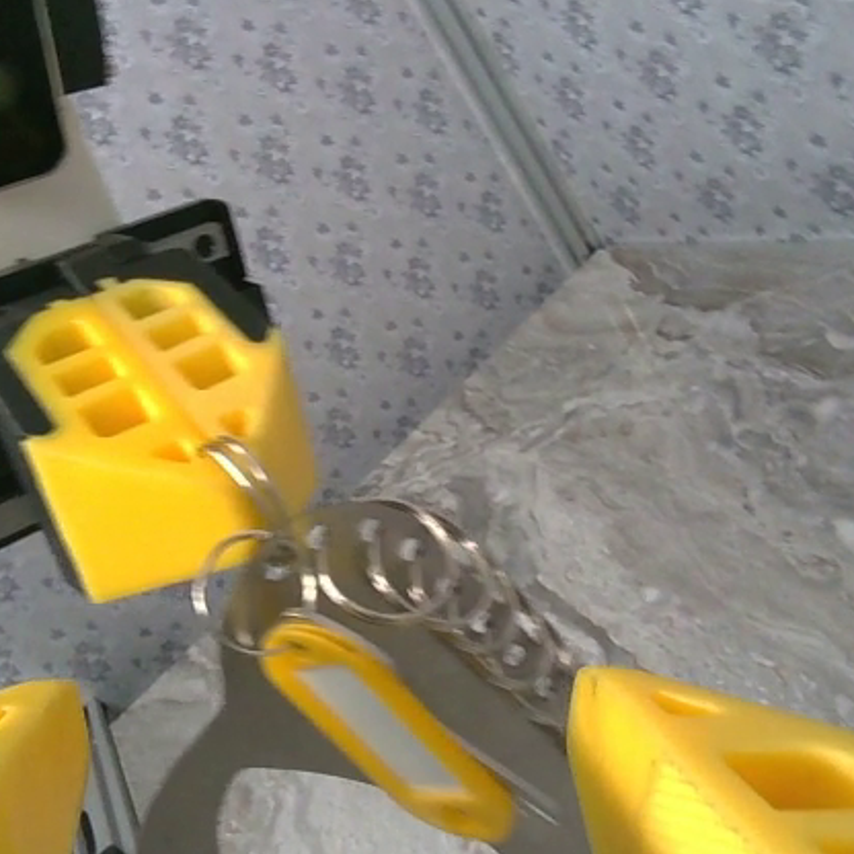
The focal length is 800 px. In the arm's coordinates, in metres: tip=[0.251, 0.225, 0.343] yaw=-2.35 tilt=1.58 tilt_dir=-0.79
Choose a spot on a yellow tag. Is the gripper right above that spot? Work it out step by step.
Yellow tag: at (386, 727)
Where the gripper would land: below the image
Error right in the image ≈ -0.008 m
Error up in the image ≈ 0.023 m
Image right, in the arm's axes = (cos(yaw), sin(yaw)) = (cos(-2.35), sin(-2.35)) = (-0.703, -0.711)
Image up, in the arm's axes = (-sin(yaw), cos(yaw)) = (0.711, -0.703)
Move = error right * image right + error up * image up = -0.008 * (-0.703, -0.711) + 0.023 * (0.711, -0.703) = (0.022, -0.010) m
Target = tip + move = (0.251, 0.225) + (0.022, -0.010) = (0.273, 0.215) m
Distance to move = sqrt(0.022^2 + (-0.010)^2) = 0.024 m
Lined up (within 0.02 m)? 0.024 >= 0.02, so no
